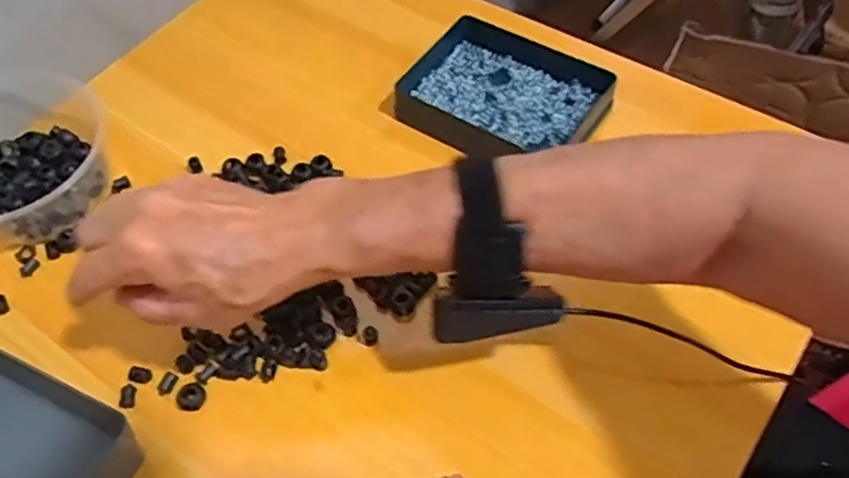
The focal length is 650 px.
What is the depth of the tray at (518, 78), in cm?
52.8
